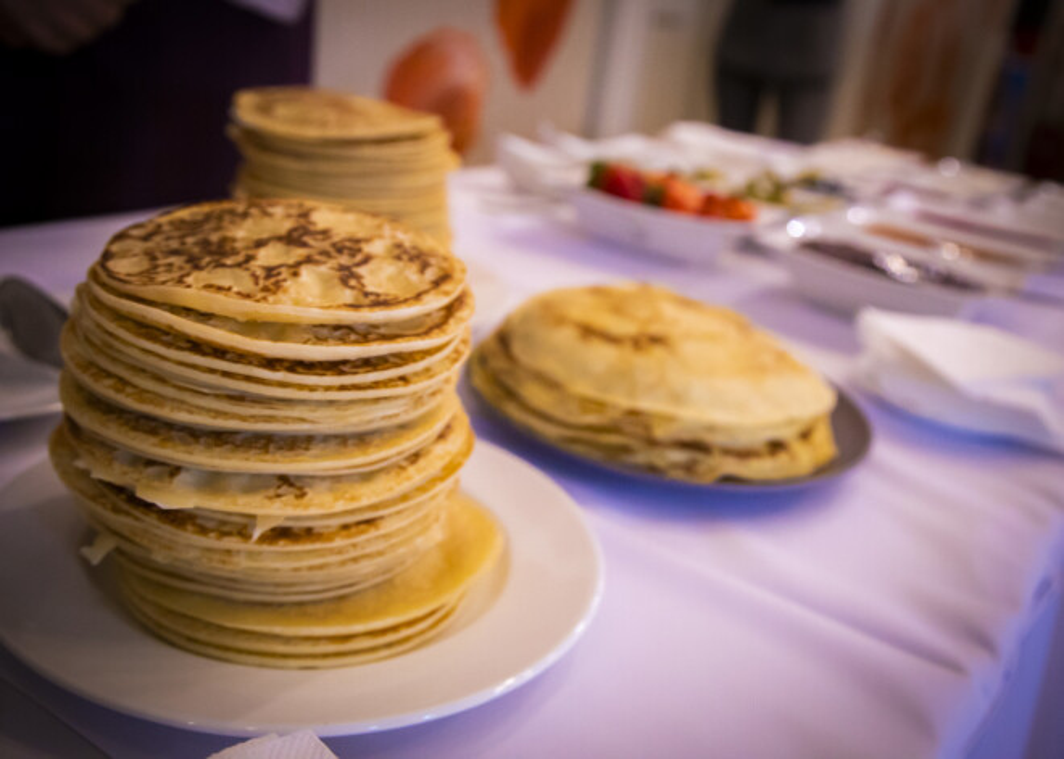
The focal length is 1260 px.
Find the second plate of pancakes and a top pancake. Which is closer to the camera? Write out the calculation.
Second plate of pancakes: at (666, 390), depth ≈ 79.9 cm
Top pancake: at (284, 265), depth ≈ 61.0 cm
Depths: 61.0 < 79.9
Closer to the camera: top pancake
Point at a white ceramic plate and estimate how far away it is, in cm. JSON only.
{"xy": [663, 226], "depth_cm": 123.7}
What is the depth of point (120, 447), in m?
0.596
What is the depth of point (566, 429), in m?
0.798
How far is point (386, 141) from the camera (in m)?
1.001
